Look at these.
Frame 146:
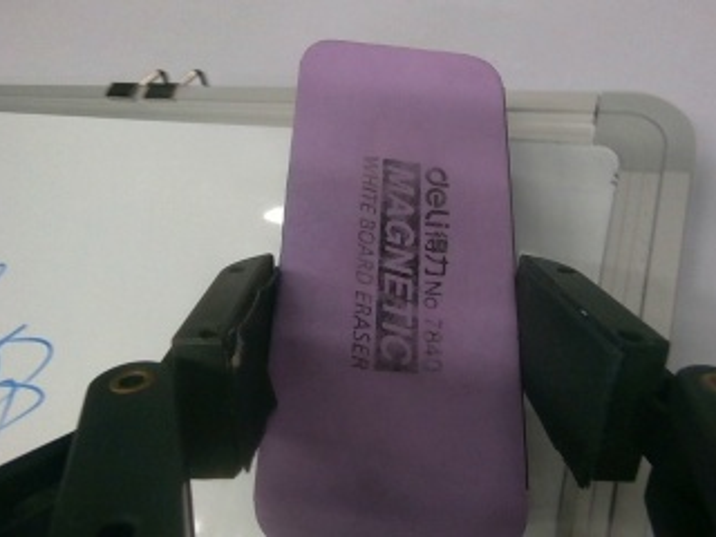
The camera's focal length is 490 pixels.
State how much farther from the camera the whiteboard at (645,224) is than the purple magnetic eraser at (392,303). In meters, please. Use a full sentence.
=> In this image, the whiteboard at (645,224) is behind the purple magnetic eraser at (392,303) by roughly 0.037 m.
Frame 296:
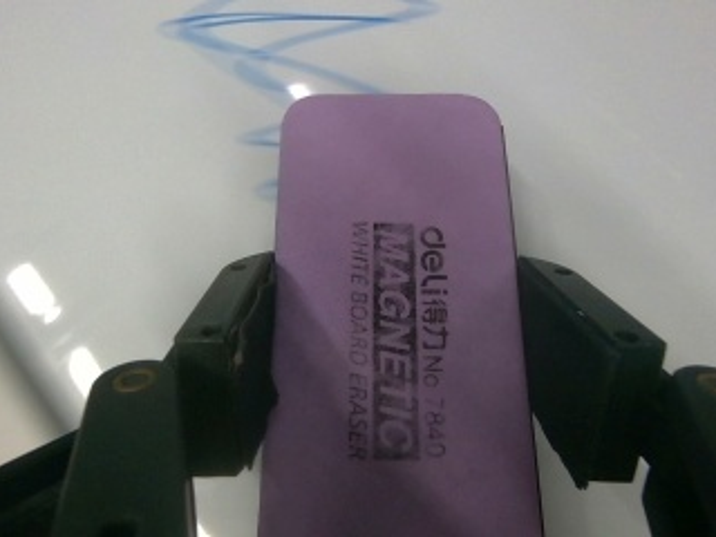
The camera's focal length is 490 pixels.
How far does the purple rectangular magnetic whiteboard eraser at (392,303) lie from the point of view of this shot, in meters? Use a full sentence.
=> From the viewpoint of this photo, the purple rectangular magnetic whiteboard eraser at (392,303) is 0.090 m away.
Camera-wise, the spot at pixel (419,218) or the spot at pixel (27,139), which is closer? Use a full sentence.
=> Between the spot at pixel (419,218) and the spot at pixel (27,139), the one that comes first in depth is the spot at pixel (419,218).
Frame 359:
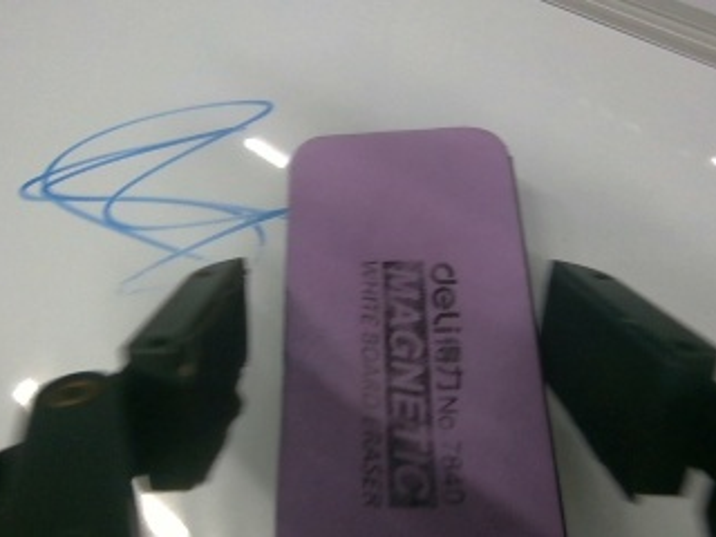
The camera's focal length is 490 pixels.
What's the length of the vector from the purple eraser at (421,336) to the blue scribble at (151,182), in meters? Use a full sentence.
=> The distance separating the purple eraser at (421,336) and the blue scribble at (151,182) is roughly 0.103 m.
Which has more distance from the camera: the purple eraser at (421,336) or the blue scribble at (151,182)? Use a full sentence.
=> Between the blue scribble at (151,182) and the purple eraser at (421,336), the more distant from the lens is the blue scribble.
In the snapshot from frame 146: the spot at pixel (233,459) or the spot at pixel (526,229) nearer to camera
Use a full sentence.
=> Comparing how far the spot at pixel (233,459) and the spot at pixel (526,229) are from the camera, the nearer is the spot at pixel (233,459).
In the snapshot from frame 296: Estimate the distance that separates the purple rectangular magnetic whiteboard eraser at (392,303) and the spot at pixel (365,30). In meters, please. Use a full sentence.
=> The segment joining the purple rectangular magnetic whiteboard eraser at (392,303) and the spot at pixel (365,30) has a length of 0.103 m.
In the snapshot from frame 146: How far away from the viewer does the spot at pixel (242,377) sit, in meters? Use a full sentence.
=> In camera coordinates, the spot at pixel (242,377) has a depth of 0.074 m.
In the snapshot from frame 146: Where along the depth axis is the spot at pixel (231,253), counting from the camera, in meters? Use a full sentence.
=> The depth of the spot at pixel (231,253) is 0.173 m.
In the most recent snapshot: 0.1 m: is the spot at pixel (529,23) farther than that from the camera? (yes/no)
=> yes
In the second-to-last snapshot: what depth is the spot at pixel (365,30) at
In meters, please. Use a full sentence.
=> The spot at pixel (365,30) is at a depth of 0.153 m.
